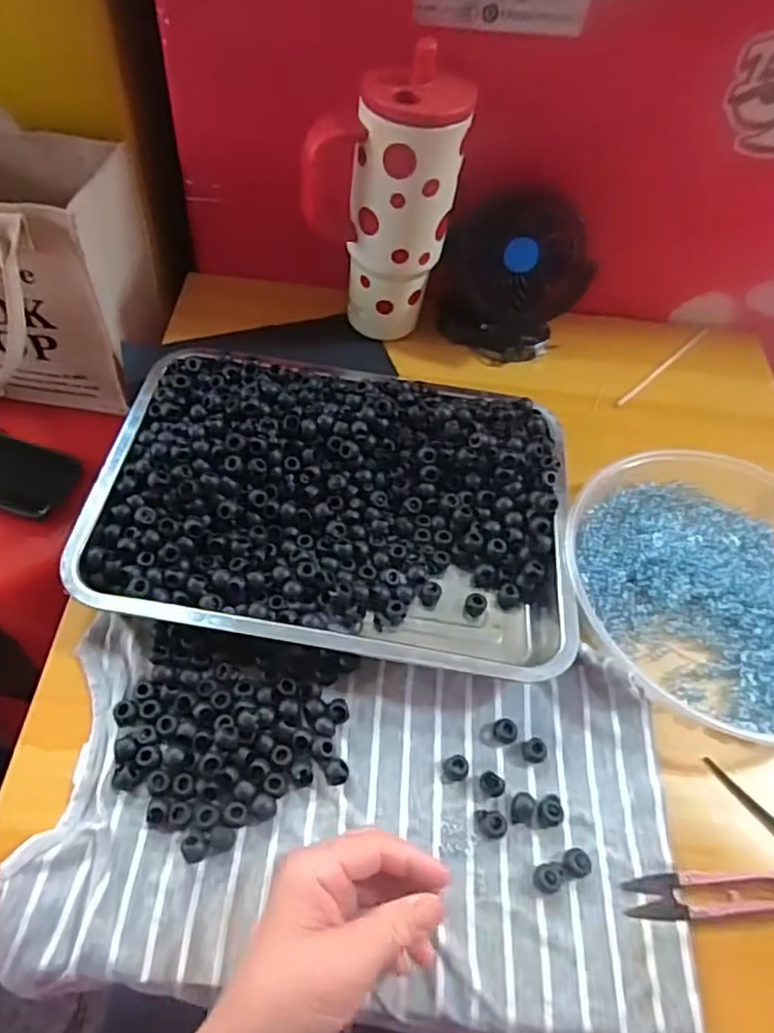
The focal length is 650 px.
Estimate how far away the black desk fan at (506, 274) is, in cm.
60.5
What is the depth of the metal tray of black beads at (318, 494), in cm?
49.4
